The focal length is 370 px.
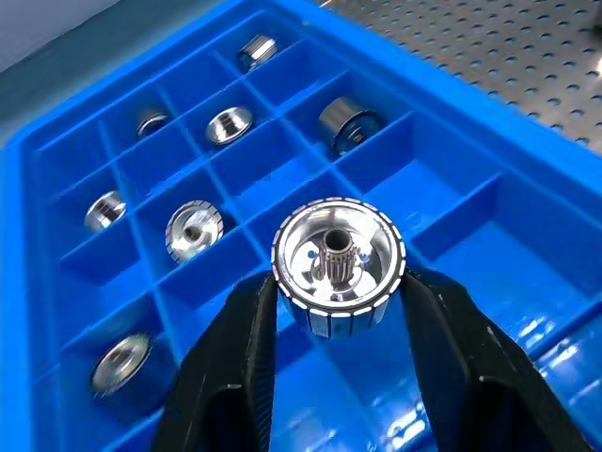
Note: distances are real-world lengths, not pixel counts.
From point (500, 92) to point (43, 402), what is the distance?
0.284 meters

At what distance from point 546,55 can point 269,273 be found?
9.88 inches

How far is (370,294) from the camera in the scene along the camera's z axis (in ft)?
0.319

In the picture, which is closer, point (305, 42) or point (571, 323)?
point (571, 323)

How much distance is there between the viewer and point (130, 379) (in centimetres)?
15.7

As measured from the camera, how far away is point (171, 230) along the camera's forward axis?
20.3 cm

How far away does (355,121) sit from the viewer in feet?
0.666

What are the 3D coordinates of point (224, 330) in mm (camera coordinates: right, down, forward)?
(-15, 21, 76)

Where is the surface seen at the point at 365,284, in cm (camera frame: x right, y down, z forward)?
(1.8, 1.5, 10.1)

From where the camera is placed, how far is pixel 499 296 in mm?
156

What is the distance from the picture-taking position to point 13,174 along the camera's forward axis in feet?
0.767

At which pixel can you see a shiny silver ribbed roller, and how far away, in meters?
[338,266], 0.099 meters

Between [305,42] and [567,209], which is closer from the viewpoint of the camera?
[567,209]

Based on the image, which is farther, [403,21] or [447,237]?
[403,21]

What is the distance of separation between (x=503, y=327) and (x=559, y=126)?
12.9cm

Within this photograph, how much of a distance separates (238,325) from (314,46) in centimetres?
21.2

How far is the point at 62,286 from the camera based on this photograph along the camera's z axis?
7.66 inches

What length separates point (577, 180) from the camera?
0.398 feet
